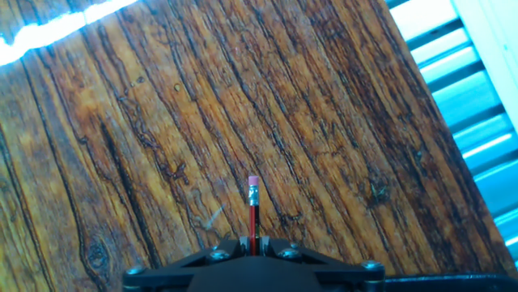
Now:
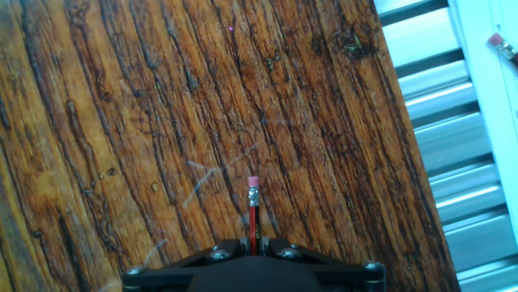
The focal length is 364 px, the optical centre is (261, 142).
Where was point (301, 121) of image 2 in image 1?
[292, 15]
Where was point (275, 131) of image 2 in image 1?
[272, 27]
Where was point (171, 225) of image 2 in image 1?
[194, 118]
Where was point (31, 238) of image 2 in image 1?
[79, 144]
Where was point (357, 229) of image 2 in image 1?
[353, 101]
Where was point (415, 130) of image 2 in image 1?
[391, 9]
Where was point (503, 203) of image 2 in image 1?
[480, 61]
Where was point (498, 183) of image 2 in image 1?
[472, 44]
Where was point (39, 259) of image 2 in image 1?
[86, 162]
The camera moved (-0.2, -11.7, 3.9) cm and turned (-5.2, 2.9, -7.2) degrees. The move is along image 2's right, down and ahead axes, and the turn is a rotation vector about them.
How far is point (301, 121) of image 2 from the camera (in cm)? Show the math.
Match in image 1: (292, 15)
Lens distortion: small
With the camera's turn undone = (292, 15) rotated by (5.2, -2.9, 7.2) degrees = (293, -19)
Shift in y = -19 − 121 = -140 px
Pixels from centre = -19 − 142 = -161 px
Depth = (focal length × move down − pixels from centre × move ahead) / shift = (364 × (-11.7) − (-161) × 3.9) / (-140) = (-4258.8 − (-627.9)) / (-140) = -3630.9 / (-140) = 25.9 cm
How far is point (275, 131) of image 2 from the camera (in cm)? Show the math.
Match in image 1: (272, 27)
Lens distortion: small
With the camera's turn undone = (272, 27) rotated by (5.2, -2.9, 7.2) degrees = (271, -9)
Shift in y = -9 − 131 = -140 px
Pixels from centre = -9 − 142 = -151 px
Depth = (focal length × move down − pixels from centre × move ahead) / shift = (364 × (-11.7) − (-151) × 3.9) / (-140) = (-4258.8 − (-588.9)) / (-140) = -3669.9 / (-140) = 26.2 cm
